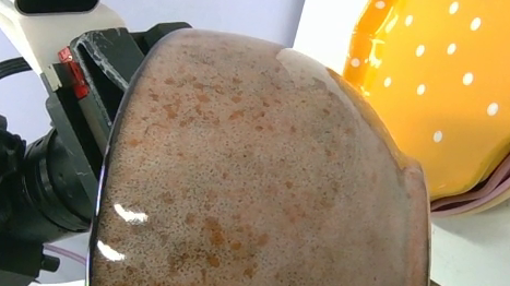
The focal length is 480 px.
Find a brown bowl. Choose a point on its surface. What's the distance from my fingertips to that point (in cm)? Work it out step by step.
Where the fingertips would meet: at (279, 271), depth ≈ 14.9 cm
Brown bowl: at (262, 235), depth ≈ 8.8 cm
Ahead = object depth − fingertip depth = 8.8 − 14.9 = -6.1 cm
Right of the fingertips ≈ -0.2 cm
Down from the fingertips ≈ -1.4 cm
Distance = √(ahead² + right² + down²) = √((-6.1)² + (-0.2)² + (-1.4)²) = 6.3 cm
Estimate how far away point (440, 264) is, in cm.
36.2
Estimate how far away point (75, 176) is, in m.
0.22
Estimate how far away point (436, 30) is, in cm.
32.7
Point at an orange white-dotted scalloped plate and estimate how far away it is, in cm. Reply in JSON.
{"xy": [458, 38], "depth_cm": 30.8}
